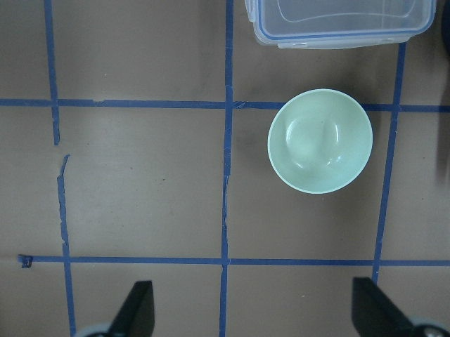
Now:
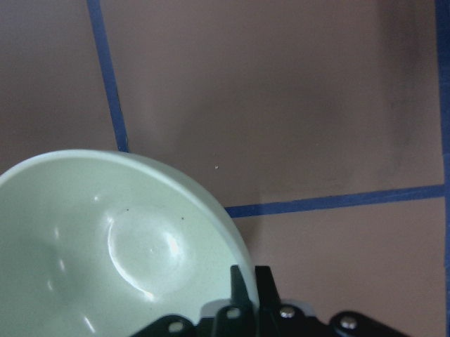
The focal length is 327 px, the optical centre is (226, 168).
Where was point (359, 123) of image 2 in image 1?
[185, 61]
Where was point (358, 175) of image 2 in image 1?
[183, 90]
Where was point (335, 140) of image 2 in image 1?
[172, 68]
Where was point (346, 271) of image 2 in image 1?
[173, 146]
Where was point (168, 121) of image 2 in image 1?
[80, 42]
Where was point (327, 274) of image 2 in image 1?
[162, 146]
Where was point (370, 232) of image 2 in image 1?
[186, 124]
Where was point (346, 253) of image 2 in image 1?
[173, 135]
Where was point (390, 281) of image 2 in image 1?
[195, 154]
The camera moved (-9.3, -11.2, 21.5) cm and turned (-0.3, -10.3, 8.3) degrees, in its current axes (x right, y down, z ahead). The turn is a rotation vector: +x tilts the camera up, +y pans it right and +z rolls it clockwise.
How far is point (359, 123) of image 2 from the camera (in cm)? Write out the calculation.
Match in image 1: (185, 61)
Lens distortion: small
Corrected for the turn = (185, 61) rotated by (0.3, 10.3, -8.3) degrees = (229, 63)
Parallax in x = 229 - 359 = -130 px
Pixels from centre = 229 - 226 = 3 px
Depth = (focal length × move right - pixels from centre × move ahead) / parallax = (327 × (-9.3) - 3 × 21.5) / (-130) = (-3041.1 - 64.5) / (-130) = -3105.6 / (-130) = 23.9 cm
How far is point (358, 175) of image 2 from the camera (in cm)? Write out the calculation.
Match in image 1: (183, 90)
Lens distortion: small
Corrected for the turn = (183, 90) rotated by (0.3, 10.3, -8.3) degrees = (231, 92)
Parallax in x = 231 - 358 = -127 px
Pixels from centre = 231 - 226 = 5 px
Depth = (focal length × move right - pixels from centre × move ahead) / parallax = (327 × (-9.3) - 5 × 21.5) / (-127) = (-3041.1 - 107.5) / (-127) = -3148.6 / (-127) = 24.8 cm
